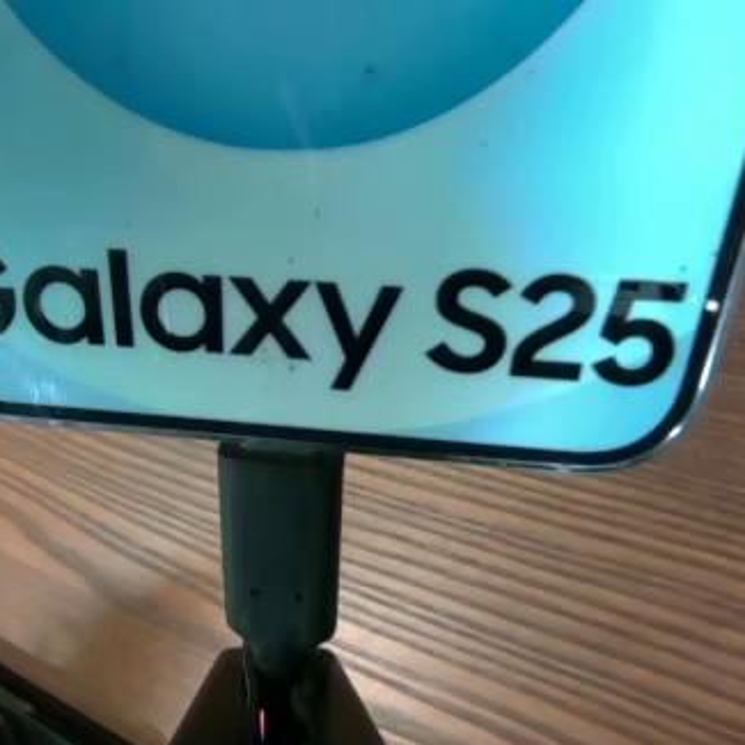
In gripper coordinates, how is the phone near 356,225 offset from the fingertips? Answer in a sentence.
Reaching the phone near 356,225 means the fingers travel 0.3 inches to the right, 2.4 inches up and 0.5 inches back.
